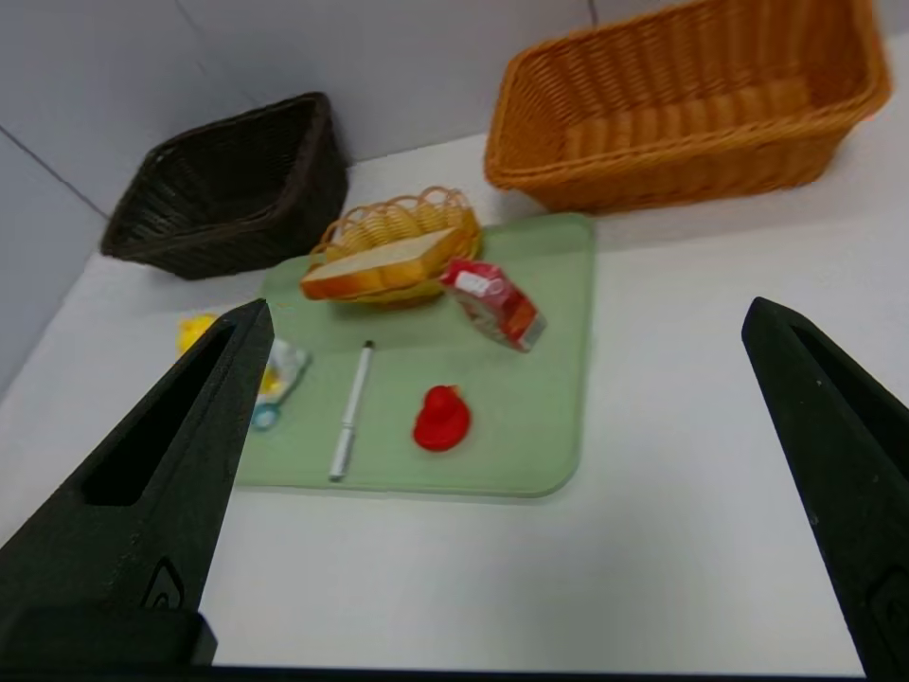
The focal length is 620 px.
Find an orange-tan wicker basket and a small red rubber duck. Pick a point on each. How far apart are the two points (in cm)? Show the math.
Orange-tan wicker basket: at (686, 105), depth ≈ 56.8 cm
Small red rubber duck: at (441, 424), depth ≈ 46.3 cm
Difference in the image plane ≈ 36.1 cm
Depth difference = 56.8 - 46.3 = 10.5 cm
Total distance = sqrt(difference in the image plane^2 + depth difference^2) = sqrt(36.1^2 + 10.5^2) = 37.6 cm
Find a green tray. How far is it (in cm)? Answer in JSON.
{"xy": [512, 460], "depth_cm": 45.1}
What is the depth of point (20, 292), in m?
0.86
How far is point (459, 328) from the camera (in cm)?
54.4
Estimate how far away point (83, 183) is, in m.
0.92
